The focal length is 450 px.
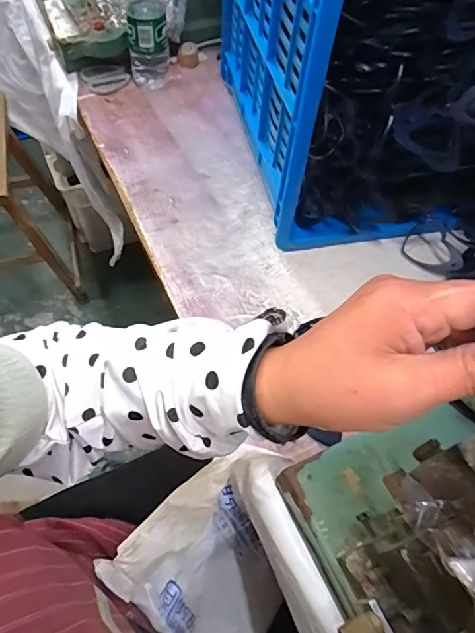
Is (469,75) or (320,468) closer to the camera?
(320,468)

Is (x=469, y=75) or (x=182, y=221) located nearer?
(x=469, y=75)

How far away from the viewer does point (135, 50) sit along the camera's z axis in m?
0.759

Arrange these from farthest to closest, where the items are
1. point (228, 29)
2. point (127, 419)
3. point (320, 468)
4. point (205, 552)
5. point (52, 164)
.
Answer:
1. point (52, 164)
2. point (228, 29)
3. point (205, 552)
4. point (320, 468)
5. point (127, 419)

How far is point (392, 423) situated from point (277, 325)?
84mm

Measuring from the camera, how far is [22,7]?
92.8cm

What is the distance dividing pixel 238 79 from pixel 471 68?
0.329 meters

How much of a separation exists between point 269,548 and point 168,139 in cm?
58.6

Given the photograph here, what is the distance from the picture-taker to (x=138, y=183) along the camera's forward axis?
0.647m

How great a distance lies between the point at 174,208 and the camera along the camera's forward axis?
2.050 feet

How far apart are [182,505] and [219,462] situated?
0.161 ft

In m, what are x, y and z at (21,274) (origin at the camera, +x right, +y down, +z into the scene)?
(-0.612, -0.119, 1.246)

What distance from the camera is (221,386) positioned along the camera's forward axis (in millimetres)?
233

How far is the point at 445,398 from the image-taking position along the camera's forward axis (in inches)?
7.39

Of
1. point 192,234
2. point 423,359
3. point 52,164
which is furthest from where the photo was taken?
point 52,164

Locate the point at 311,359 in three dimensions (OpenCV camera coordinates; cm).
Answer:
(3.2, 1.9, 20.5)

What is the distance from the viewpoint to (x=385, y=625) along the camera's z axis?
12.64 inches

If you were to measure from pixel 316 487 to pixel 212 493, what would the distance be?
0.303ft

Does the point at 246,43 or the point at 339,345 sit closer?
the point at 339,345

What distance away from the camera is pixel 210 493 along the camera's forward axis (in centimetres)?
41.7

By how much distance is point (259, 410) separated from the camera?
219 millimetres

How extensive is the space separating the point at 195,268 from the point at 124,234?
0.529 meters

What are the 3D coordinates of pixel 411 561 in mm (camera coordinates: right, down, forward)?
(114, 161, 314)
